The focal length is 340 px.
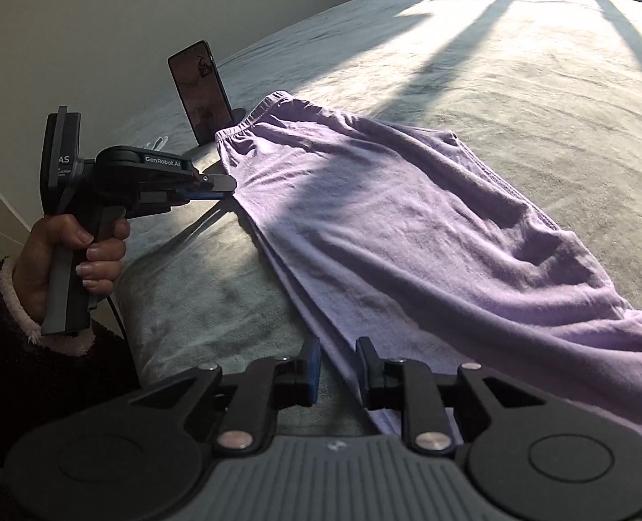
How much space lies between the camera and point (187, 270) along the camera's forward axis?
0.28 metres

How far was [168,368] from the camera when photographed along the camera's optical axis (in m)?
0.22

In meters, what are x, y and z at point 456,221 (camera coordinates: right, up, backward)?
(0.087, 0.025, -0.205)

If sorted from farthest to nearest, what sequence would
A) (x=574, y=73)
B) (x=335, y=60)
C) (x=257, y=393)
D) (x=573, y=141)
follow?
(x=335, y=60) → (x=574, y=73) → (x=573, y=141) → (x=257, y=393)

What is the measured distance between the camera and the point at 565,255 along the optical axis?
152mm

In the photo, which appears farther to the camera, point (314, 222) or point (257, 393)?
point (314, 222)

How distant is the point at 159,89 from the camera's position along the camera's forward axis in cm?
134.1

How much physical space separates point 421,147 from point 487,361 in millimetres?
184

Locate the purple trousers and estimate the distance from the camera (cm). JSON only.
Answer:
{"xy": [423, 233], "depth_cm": 20.9}

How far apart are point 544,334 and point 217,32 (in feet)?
6.07

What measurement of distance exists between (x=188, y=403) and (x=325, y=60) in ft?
2.18

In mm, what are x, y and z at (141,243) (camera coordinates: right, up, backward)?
(-210, 20, -354)

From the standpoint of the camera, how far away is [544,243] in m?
0.16

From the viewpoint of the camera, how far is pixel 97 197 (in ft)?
0.74

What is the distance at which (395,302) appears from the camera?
187mm

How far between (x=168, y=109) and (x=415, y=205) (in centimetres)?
88.2

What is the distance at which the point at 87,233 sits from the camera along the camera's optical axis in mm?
218

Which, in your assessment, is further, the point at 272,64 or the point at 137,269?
the point at 272,64
